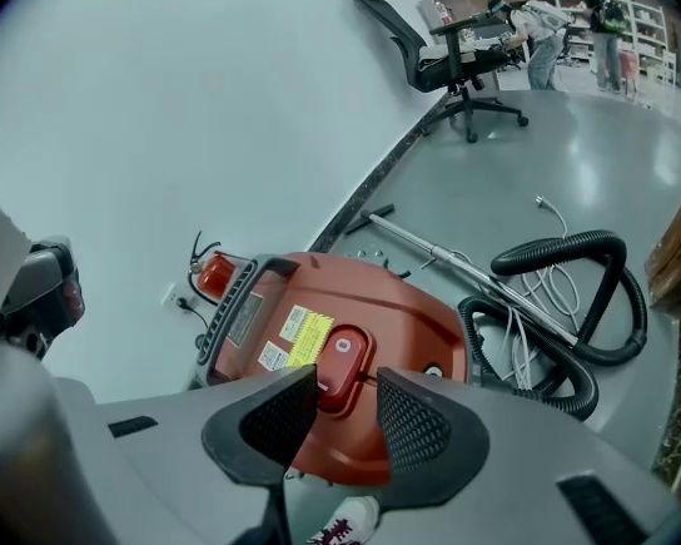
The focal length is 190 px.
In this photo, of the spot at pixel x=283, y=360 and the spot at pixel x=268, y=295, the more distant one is the spot at pixel x=268, y=295.
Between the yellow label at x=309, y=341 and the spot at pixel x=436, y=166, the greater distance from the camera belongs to the spot at pixel x=436, y=166.
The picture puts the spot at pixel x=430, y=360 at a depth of 4.6 inches.
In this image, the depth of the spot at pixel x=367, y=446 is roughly 3.3 inches.
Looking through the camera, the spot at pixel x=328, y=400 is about 4.0 inches away.
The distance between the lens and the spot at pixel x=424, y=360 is 4.5 inches.
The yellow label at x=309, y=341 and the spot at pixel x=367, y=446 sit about 3.2 inches from each other.
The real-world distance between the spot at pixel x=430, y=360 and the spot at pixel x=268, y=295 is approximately 6.4 inches.
